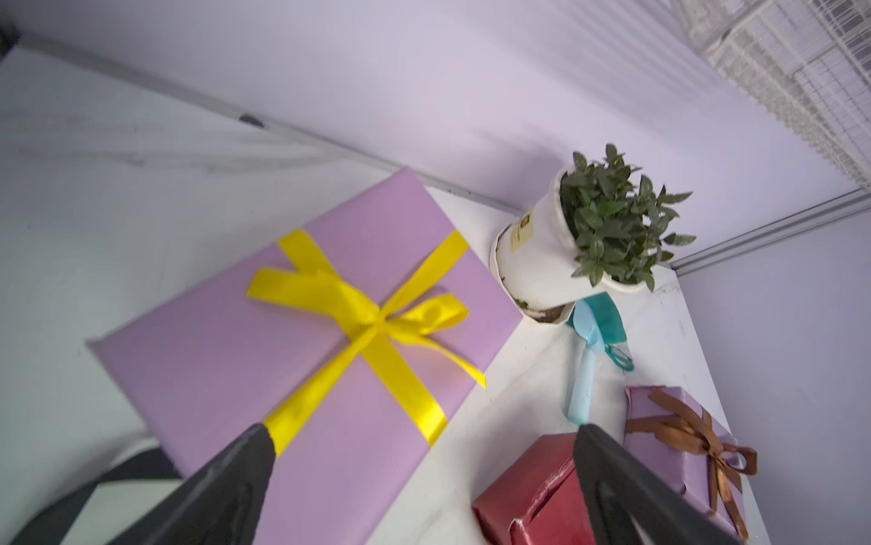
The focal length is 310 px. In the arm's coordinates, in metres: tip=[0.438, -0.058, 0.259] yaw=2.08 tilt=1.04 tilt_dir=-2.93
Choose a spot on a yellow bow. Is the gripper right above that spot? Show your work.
Yellow bow: at (377, 320)
Going straight down, the gripper lands at: (349, 444)
Gap right in the picture ≈ 0.007 m
Gap up in the picture ≈ 0.068 m
Picture right, in the arm's axes = (cos(yaw), sin(yaw)) = (cos(2.08), sin(2.08)) = (-0.487, 0.873)
Picture up, in the arm's axes = (-sin(yaw), cos(yaw)) = (-0.873, -0.487)
Move = gap right * picture right + gap up * picture up = 0.007 * (-0.487, 0.873) + 0.068 * (-0.873, -0.487) = (-0.063, -0.027) m
Goal = tip + move = (0.438, -0.058) + (-0.063, -0.027) = (0.375, -0.085) m
Distance to move = sqrt((-0.063)^2 + (-0.027)^2) = 0.069 m
Lined up (within 0.02 m)? 0.069 >= 0.02, so no
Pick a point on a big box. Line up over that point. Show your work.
Big box: at (212, 359)
Going straight down, the gripper lands at: (349, 444)
Gap right in the picture ≈ -0.079 m
Gap up in the picture ≈ 0.037 m
Picture right, in the arm's axes = (cos(yaw), sin(yaw)) = (cos(2.08), sin(2.08)) = (-0.487, 0.873)
Picture up, in the arm's axes = (-sin(yaw), cos(yaw)) = (-0.873, -0.487)
Move = gap right * picture right + gap up * picture up = -0.079 * (-0.487, 0.873) + 0.037 * (-0.873, -0.487) = (0.006, -0.087) m
Goal = tip + move = (0.438, -0.058) + (0.006, -0.087) = (0.444, -0.145) m
Distance to move = sqrt(0.006^2 + (-0.087)^2) = 0.087 m
Lined up before the move (within 0.02 m)? 0.087 >= 0.02, so no
